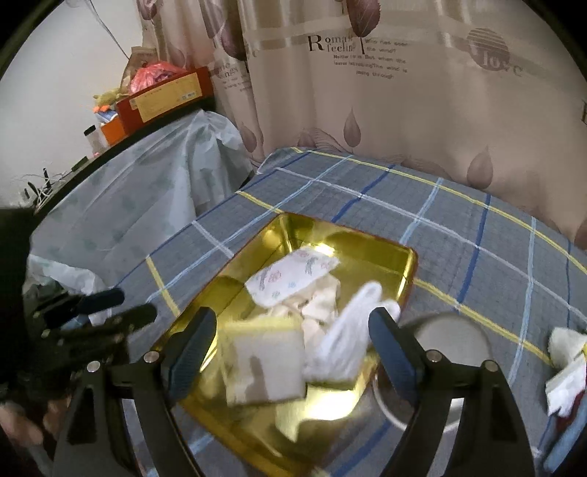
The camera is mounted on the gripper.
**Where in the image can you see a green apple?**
not in this picture

**depth of the spot at <310, 308>
[centimetres] Digits only.**
20.5

**Tell me how far into the scene the shiny gold metal tin at <367, 239> sits, measured from the camera. [centimetres] Digits only.**
23.4

**Estimate the depth separation of the spot at <246, 178> relative to the spot at <180, 299>. [centimetres] Digits only.**
61.3

